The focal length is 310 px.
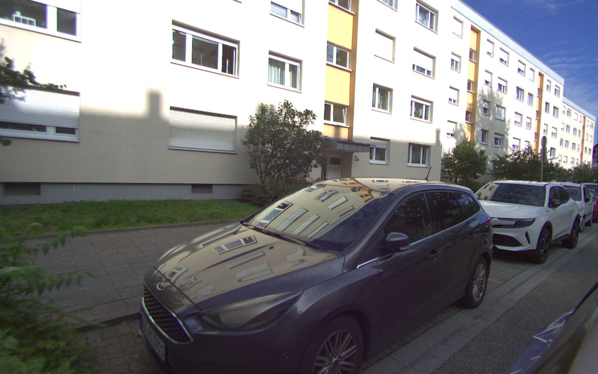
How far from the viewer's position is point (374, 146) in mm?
17131

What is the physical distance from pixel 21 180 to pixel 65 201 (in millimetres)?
1234

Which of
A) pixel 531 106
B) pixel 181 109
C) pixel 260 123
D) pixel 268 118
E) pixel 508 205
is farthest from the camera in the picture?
pixel 531 106

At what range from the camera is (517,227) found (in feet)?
18.7

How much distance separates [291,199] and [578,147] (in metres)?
79.4

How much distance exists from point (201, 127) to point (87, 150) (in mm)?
3600

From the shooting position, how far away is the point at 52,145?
8.60m

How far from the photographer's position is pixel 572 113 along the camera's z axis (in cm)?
5688

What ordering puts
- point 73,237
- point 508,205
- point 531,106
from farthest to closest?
point 531,106 → point 508,205 → point 73,237

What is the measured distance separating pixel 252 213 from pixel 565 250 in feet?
25.0

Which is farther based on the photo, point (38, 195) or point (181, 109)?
point (181, 109)

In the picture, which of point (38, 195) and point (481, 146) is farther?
point (481, 146)

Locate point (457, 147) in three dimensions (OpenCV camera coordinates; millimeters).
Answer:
(12266, -2582, 23248)

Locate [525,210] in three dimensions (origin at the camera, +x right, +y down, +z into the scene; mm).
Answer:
(4362, 499, 5850)

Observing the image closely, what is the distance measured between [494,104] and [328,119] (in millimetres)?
24408

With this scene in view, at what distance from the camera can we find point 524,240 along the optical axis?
5715 mm

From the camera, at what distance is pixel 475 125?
29007 mm

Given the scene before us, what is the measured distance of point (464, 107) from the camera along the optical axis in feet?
89.2

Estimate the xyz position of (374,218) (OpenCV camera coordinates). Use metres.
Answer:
(1.19, 0.51, 4.66)

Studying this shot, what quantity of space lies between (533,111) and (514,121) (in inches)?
223

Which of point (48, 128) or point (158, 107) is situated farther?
point (158, 107)

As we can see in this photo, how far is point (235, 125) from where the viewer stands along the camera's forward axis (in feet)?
39.3

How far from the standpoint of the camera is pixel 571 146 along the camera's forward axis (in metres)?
57.2
